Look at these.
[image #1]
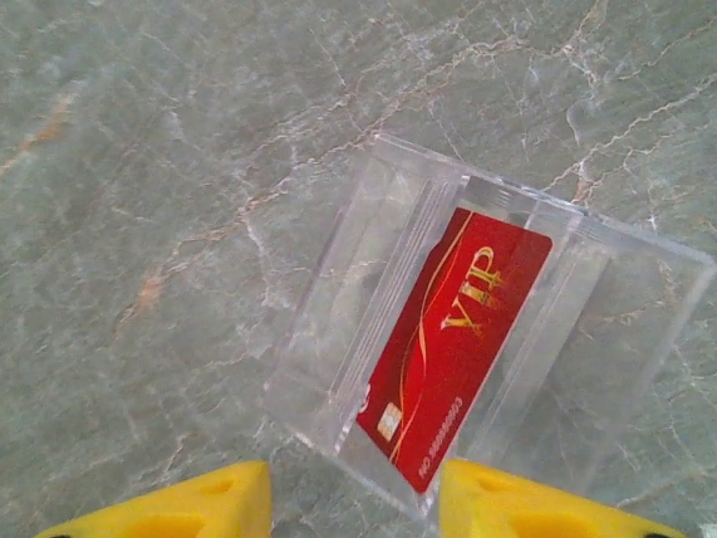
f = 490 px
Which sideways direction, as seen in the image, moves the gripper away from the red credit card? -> left
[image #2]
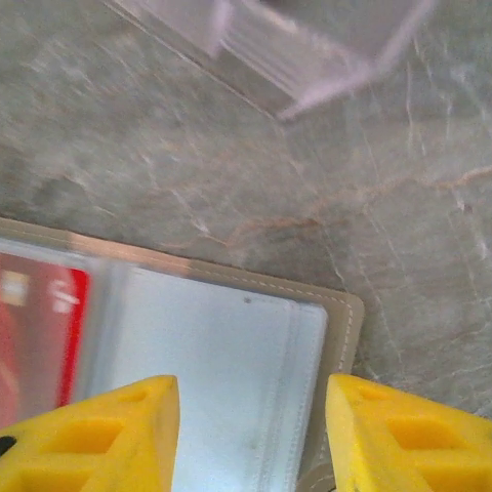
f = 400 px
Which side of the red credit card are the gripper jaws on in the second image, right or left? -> right
